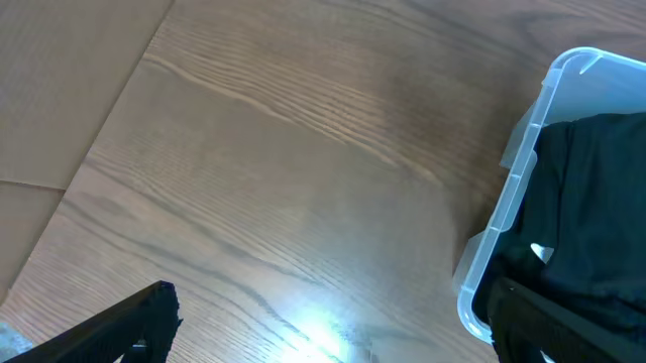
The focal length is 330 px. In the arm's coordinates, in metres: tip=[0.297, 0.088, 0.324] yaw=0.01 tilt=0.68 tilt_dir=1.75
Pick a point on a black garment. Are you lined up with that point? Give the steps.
Black garment: at (581, 215)
Spot straight below the gripper: (359, 262)
Offset right in the picture: about 0.232 m
Offset up in the picture: about 0.051 m
Picture right, in the arm's axes = (cos(yaw), sin(yaw)) = (cos(0.01), sin(0.01)) = (1.000, 0.010)
Picture up, in the arm's axes = (-sin(yaw), cos(yaw)) = (-0.010, 1.000)
Move = offset right * picture right + offset up * picture up = 0.232 * (1.000, 0.010) + 0.051 * (-0.010, 1.000) = (0.231, 0.053) m
New position = tip + move = (0.297, 0.088) + (0.231, 0.053) = (0.528, 0.141) m
Distance to move = sqrt(0.231^2 + 0.053^2) = 0.237 m
Lined up (within 0.02 m)? 0.237 >= 0.02, so no
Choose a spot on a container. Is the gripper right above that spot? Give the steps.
Container: at (596, 80)
Spot straight below the gripper: (359, 262)
Offset right in the picture: about 0.239 m
Offset up in the picture: about 0.180 m
Picture right, in the arm's axes = (cos(yaw), sin(yaw)) = (cos(0.01), sin(0.01)) = (1.000, 0.010)
Picture up, in the arm's axes = (-sin(yaw), cos(yaw)) = (-0.010, 1.000)
Move = offset right * picture right + offset up * picture up = 0.239 * (1.000, 0.010) + 0.180 * (-0.010, 1.000) = (0.237, 0.182) m
New position = tip + move = (0.297, 0.088) + (0.237, 0.182) = (0.534, 0.270) m
Distance to move = sqrt(0.237^2 + 0.182^2) = 0.299 m
Lined up (within 0.02 m)? 0.299 >= 0.02, so no
